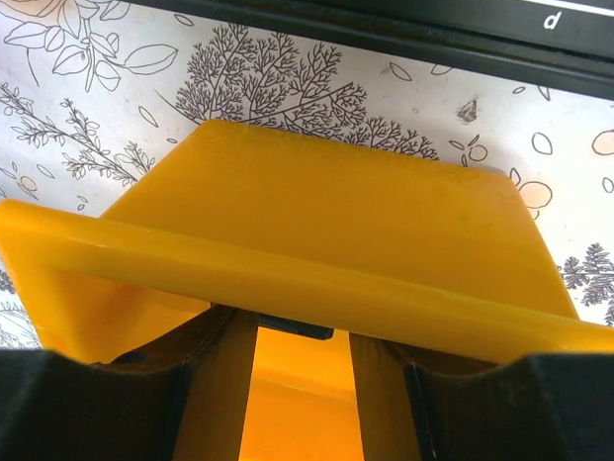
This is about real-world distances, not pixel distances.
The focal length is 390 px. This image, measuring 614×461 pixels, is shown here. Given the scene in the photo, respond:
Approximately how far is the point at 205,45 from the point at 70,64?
0.170 feet

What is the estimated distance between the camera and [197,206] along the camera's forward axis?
86mm

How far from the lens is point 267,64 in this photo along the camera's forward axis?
0.391 ft

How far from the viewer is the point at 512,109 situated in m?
0.112

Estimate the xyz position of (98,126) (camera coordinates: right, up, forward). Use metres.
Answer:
(-0.079, 0.039, 0.145)

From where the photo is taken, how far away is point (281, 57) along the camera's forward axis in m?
0.117

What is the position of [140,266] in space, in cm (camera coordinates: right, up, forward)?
(-2.8, -0.6, 6.4)

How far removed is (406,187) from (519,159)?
43 mm

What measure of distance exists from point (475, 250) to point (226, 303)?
0.055m

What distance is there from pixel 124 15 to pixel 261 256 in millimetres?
102

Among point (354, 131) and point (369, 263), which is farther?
point (354, 131)

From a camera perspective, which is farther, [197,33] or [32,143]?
[32,143]

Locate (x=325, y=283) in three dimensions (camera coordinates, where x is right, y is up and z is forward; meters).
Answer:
(0.003, -0.008, 0.062)

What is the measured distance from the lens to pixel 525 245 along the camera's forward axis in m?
0.090

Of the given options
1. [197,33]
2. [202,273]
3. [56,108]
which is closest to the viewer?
[202,273]

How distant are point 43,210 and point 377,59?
92mm

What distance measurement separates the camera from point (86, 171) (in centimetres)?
15.9

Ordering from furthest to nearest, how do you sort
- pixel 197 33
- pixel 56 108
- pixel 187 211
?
pixel 56 108 > pixel 197 33 > pixel 187 211

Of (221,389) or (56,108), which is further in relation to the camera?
(56,108)

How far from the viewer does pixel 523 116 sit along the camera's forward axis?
11.3cm

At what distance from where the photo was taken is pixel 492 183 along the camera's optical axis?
116 mm

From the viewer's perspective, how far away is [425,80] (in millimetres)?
112

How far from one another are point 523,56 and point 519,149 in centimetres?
4.0
